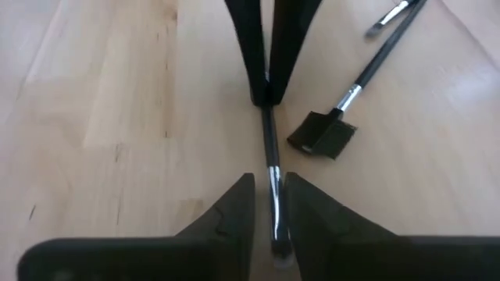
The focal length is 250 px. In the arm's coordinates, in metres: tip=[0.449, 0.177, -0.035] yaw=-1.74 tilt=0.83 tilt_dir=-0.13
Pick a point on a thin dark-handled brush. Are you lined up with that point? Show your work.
Thin dark-handled brush: pixel (322, 136)
Where the gripper would land if lowered straight down: (272, 184)
Gap right in the picture ≈ 0.021 m
Gap up in the picture ≈ 0.018 m
Picture right, in the arm's axes = (cos(yaw), sin(yaw)) = (cos(-1.74), sin(-1.74)) = (-0.168, -0.986)
Picture up, in the arm's axes = (-sin(yaw), cos(yaw)) = (0.986, -0.168)
Move = gap right × picture right + gap up × picture up = 0.021 × (-0.168, -0.986) + 0.018 × (0.986, -0.168) = (0.014, -0.024) m
New position = tip + move = (0.449, 0.177) + (0.014, -0.024) = (0.463, 0.153) m
Distance to move = √(0.014² + (-0.024)²) = 0.028 m
Lined up (within 0.02 m)? 0.028 ≥ 0.02, so no
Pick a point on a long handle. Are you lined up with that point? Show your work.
Long handle: pixel (370, 72)
Where the gripper would land if lowered straight down: (272, 184)
Gap right in the picture ≈ 0.048 m
Gap up in the picture ≈ 0.051 m
Picture right, in the arm's axes = (cos(yaw), sin(yaw)) = (cos(-1.74), sin(-1.74)) = (-0.168, -0.986)
Picture up, in the arm's axes = (-sin(yaw), cos(yaw)) = (0.986, -0.168)
Move = gap right × picture right + gap up × picture up = 0.048 × (-0.168, -0.986) + 0.051 × (0.986, -0.168) = (0.042, -0.056) m
New position = tip + move = (0.449, 0.177) + (0.042, -0.056) = (0.491, 0.121) m
Distance to move = √(0.042² + (-0.056)²) = 0.070 m
Lined up (within 0.02 m)? 0.070 ≥ 0.02, so no
